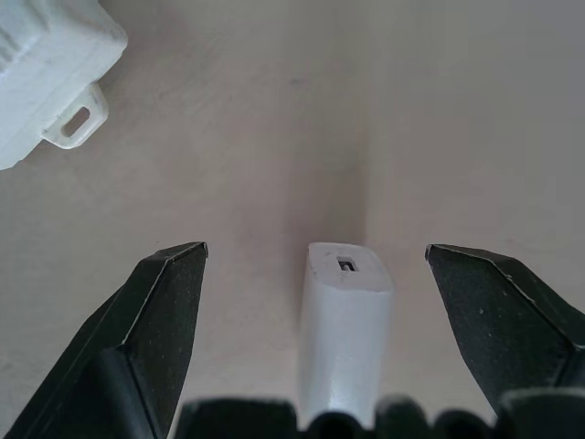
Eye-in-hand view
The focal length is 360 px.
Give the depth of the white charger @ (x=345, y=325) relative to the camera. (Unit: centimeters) Its depth is about 10.5 centimeters.
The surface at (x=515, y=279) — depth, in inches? It's 2.8 inches away.
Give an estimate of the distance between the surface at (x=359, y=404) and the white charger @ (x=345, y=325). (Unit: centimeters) Around 2.8 centimeters, point to point.
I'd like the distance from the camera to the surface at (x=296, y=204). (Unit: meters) Maybe 0.132 meters.
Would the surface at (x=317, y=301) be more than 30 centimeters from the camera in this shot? no
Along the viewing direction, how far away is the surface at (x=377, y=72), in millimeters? Looks like 123 millimeters.
